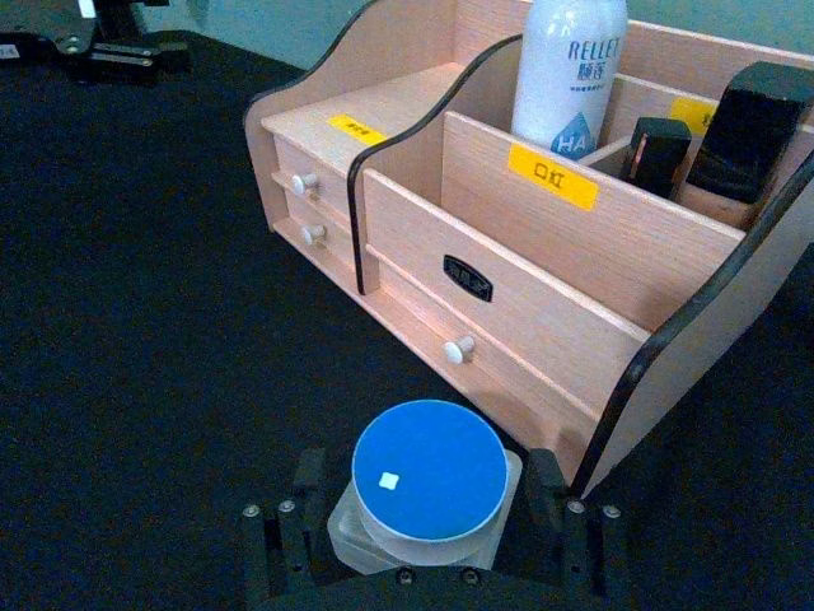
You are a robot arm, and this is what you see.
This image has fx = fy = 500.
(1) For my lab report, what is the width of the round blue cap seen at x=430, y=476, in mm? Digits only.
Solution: 52
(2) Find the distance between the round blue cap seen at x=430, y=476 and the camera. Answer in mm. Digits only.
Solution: 167
